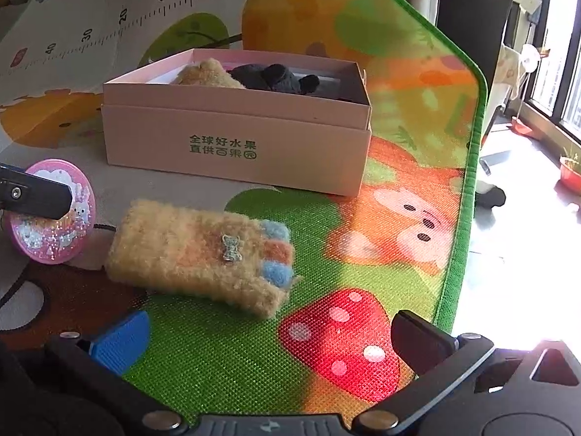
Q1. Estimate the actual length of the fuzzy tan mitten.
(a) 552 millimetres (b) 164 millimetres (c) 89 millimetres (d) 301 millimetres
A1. (c)

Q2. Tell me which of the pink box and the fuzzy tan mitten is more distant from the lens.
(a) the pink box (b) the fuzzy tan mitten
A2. (a)

